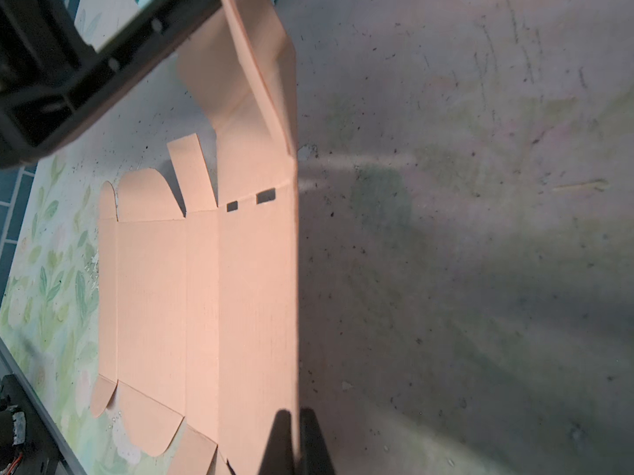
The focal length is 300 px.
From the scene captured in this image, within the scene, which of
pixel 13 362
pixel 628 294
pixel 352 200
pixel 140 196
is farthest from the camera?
pixel 13 362

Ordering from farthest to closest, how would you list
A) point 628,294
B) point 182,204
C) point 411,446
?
point 182,204, point 411,446, point 628,294

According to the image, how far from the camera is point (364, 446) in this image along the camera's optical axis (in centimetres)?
14.7

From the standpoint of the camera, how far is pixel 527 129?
0.144m

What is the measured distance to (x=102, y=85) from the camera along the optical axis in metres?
0.078

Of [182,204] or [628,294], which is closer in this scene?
[628,294]

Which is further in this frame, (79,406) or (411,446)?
(79,406)

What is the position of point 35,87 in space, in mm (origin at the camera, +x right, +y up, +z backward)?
(-71, 35, -71)

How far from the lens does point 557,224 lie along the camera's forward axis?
132mm

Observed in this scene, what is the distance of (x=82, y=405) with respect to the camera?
284 millimetres

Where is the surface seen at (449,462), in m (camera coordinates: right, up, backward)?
(0.058, -0.093, -0.130)

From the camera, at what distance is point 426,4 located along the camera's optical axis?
18.2cm

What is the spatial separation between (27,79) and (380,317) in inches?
6.17

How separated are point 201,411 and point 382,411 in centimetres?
12.1

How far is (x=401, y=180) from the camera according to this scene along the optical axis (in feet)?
0.549

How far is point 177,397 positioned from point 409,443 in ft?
0.540

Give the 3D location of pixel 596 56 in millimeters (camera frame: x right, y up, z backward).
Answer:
(115, 70, -139)

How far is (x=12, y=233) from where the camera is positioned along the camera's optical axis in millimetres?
520

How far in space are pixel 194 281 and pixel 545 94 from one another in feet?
0.719

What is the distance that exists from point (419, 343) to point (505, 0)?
0.163m

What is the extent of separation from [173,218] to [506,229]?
0.736ft

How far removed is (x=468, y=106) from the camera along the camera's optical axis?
0.159 meters
